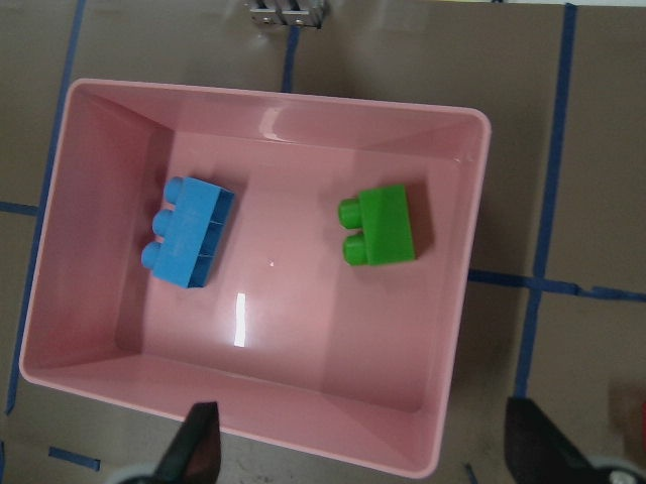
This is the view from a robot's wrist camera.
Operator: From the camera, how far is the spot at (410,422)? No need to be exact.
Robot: 37 cm.
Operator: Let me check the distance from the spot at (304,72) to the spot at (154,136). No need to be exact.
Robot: 15 cm.
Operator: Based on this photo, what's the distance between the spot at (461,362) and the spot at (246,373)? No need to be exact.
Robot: 18 cm.
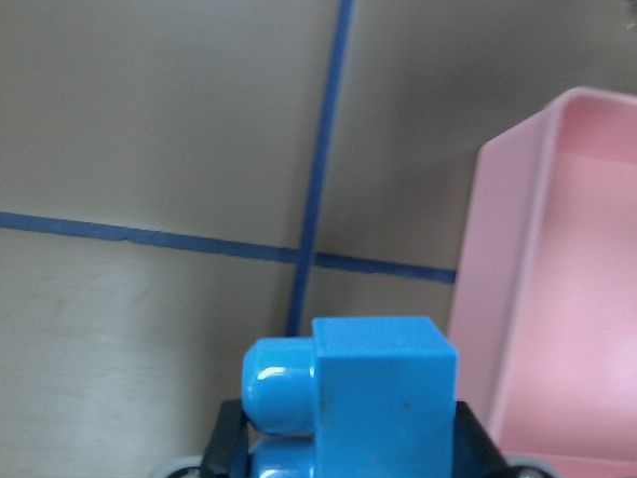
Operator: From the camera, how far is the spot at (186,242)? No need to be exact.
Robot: 34 cm.
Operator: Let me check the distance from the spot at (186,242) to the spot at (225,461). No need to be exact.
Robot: 24 cm.
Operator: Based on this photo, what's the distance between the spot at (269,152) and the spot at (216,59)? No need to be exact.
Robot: 7 cm.
